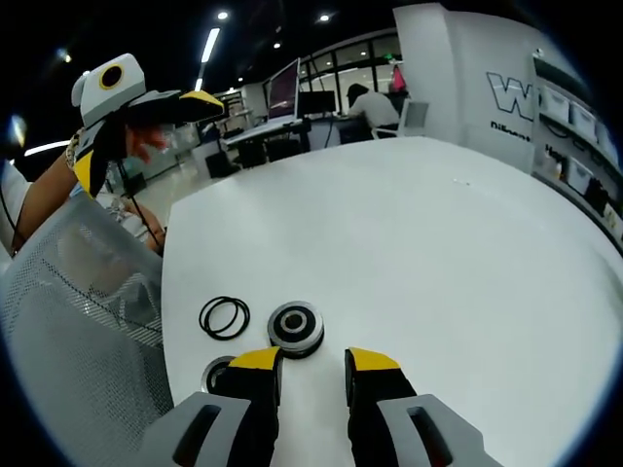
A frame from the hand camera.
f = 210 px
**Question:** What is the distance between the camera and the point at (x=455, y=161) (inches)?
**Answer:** 19.3

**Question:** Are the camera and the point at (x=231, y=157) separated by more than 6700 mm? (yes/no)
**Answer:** no

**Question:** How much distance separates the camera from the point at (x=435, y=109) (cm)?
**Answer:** 130.3

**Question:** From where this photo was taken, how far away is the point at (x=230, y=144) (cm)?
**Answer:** 55.6

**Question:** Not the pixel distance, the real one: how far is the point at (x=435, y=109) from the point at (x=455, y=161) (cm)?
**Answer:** 141.0

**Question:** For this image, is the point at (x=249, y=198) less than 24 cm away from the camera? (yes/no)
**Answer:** no

